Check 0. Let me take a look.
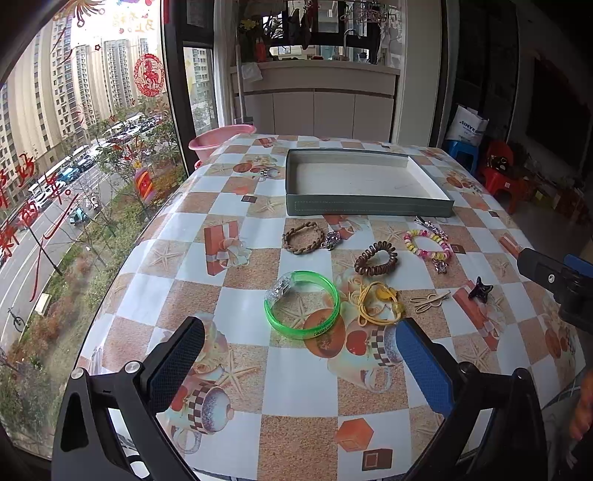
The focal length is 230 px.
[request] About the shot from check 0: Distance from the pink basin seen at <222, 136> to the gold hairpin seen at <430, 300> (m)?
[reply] approximately 1.410 m
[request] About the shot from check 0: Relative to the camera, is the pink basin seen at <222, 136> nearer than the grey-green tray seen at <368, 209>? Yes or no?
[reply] no
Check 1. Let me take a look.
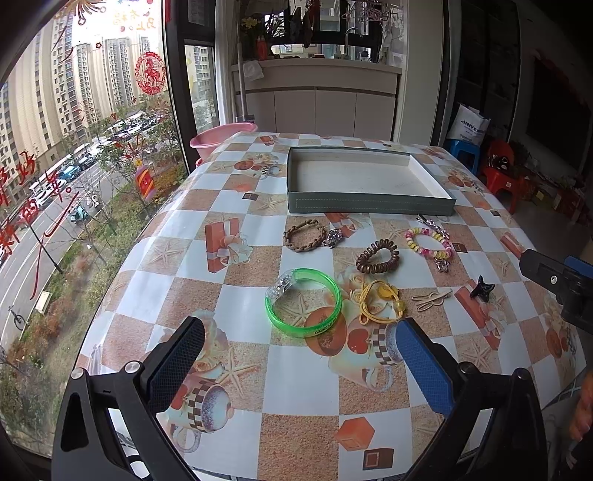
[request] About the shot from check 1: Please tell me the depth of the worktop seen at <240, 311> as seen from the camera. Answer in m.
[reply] approximately 0.225 m
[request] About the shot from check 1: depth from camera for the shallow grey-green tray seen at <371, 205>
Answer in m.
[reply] approximately 0.332 m
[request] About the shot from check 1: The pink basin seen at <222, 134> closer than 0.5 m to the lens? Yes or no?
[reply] no
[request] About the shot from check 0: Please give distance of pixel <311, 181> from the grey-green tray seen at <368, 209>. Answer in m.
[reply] approximately 0.135 m
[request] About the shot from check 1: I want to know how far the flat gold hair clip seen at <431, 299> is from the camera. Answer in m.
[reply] approximately 0.225 m
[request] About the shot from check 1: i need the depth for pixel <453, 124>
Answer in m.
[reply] approximately 1.237 m
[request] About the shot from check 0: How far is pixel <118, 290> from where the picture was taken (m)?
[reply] approximately 0.227 m
